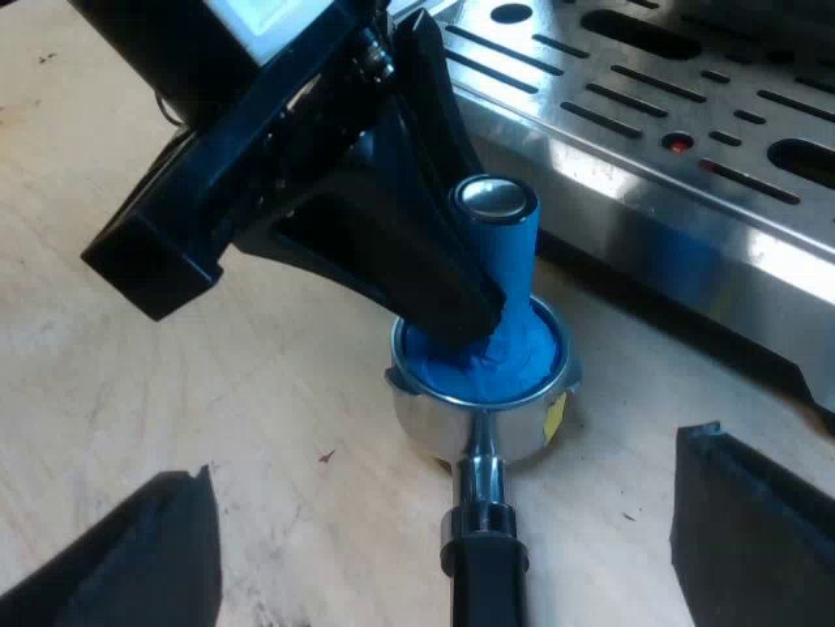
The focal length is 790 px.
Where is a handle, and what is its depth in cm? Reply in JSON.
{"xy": [485, 564], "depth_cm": 22.2}
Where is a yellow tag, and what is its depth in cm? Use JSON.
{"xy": [555, 412], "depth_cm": 25.2}
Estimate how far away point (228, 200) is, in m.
0.175
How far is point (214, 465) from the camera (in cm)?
28.7
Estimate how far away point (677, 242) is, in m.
0.265
